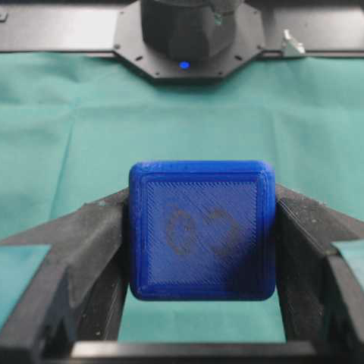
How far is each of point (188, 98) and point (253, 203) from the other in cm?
45.2

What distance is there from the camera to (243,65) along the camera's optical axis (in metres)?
0.593

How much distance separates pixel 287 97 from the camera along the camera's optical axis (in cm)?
58.0

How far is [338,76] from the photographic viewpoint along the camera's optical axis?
596 mm

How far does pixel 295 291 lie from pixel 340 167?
0.409m

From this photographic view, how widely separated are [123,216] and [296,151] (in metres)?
0.414

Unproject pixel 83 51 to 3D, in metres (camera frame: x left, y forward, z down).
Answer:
(0.126, 0.623, -0.167)

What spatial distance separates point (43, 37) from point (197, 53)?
0.223 meters

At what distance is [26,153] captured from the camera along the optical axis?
0.528 meters

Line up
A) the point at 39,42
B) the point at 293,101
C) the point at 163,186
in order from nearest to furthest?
the point at 163,186 → the point at 293,101 → the point at 39,42

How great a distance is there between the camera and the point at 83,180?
505 millimetres

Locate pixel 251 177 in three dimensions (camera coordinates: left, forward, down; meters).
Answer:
(-0.020, 0.138, -0.001)

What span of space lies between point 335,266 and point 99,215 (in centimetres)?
6.1

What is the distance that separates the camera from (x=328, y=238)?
10.9cm

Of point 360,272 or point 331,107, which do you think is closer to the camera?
point 360,272

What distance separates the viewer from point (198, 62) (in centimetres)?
58.9

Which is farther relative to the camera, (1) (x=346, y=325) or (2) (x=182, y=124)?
(2) (x=182, y=124)

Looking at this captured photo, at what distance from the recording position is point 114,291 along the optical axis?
138 mm

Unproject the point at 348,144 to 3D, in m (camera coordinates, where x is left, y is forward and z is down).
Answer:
(-0.186, 0.535, -0.042)

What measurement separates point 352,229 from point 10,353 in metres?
0.079

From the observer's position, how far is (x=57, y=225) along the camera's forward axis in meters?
0.119

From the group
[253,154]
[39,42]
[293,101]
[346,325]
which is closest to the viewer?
[346,325]

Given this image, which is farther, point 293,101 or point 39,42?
point 39,42
